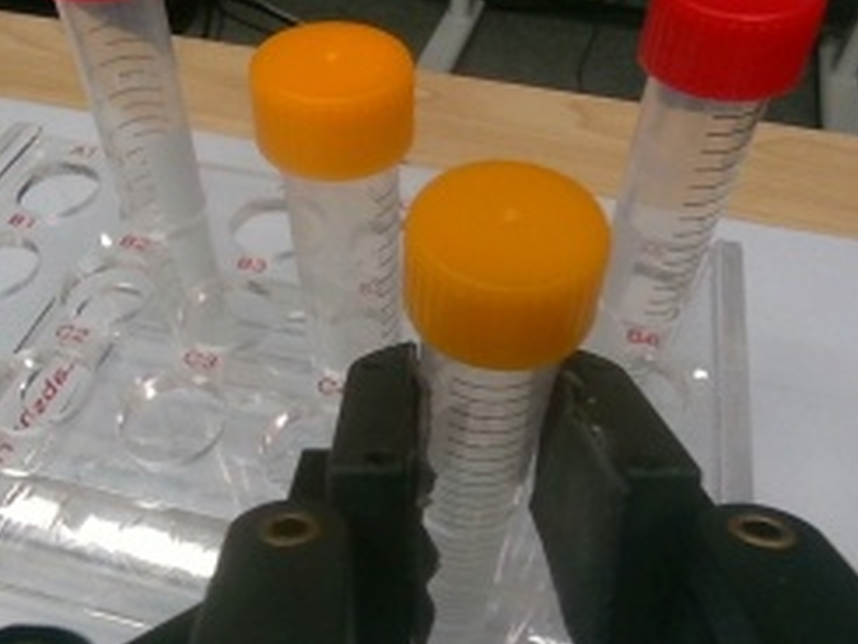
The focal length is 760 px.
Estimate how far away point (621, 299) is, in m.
0.132
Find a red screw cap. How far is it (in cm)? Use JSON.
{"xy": [733, 19], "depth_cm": 9.0}
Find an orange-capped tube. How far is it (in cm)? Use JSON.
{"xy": [330, 68], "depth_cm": 9.2}
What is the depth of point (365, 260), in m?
0.111
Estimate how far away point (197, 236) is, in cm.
15.0
